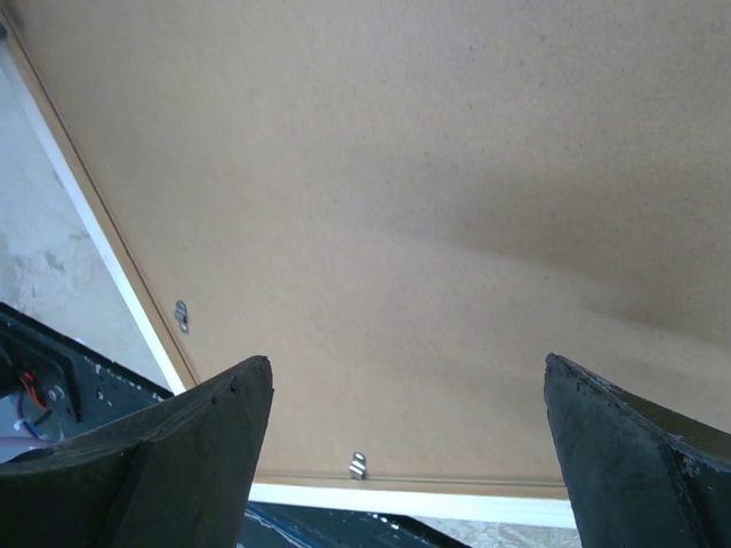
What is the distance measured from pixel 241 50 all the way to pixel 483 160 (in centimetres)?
11.9

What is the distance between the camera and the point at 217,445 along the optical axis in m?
0.109

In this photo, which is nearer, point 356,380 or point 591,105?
point 591,105

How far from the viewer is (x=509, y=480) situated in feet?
0.740

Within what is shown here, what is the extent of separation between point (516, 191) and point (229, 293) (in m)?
0.178

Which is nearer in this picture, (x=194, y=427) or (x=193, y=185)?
(x=194, y=427)

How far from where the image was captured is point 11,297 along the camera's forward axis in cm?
45.9

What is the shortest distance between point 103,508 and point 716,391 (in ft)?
0.598

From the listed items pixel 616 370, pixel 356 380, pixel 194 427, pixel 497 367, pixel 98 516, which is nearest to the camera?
pixel 98 516

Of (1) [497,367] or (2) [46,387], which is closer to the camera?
(1) [497,367]

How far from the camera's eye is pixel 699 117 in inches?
5.39

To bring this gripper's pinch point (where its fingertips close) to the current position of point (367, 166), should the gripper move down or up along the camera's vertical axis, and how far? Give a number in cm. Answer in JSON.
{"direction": "up", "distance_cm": 7.3}

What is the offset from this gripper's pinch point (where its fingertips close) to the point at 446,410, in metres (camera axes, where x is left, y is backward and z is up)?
(-0.026, -0.082, -0.036)

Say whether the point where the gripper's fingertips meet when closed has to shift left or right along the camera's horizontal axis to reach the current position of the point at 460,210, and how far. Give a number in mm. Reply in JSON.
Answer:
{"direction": "right", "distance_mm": 25}

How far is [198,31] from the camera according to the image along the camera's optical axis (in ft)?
0.757

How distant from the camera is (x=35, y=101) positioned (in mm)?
319

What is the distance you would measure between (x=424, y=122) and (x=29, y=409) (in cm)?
52.5

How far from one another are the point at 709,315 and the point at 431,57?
13.0cm

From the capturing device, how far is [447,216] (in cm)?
19.5

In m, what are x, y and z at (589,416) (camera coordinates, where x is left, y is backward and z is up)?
(-0.050, -0.105, -0.032)

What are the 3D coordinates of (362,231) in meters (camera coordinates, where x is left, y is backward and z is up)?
(0.001, -0.221, 0.019)

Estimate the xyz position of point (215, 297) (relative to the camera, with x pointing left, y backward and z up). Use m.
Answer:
(0.086, -0.296, -0.014)

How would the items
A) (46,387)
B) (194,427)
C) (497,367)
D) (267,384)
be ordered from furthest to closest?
(46,387) > (497,367) > (267,384) > (194,427)

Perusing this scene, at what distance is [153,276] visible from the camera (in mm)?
325

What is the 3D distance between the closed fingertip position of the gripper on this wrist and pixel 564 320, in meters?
0.074

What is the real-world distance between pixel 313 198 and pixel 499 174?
3.50 inches

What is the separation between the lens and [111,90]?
27.9 cm
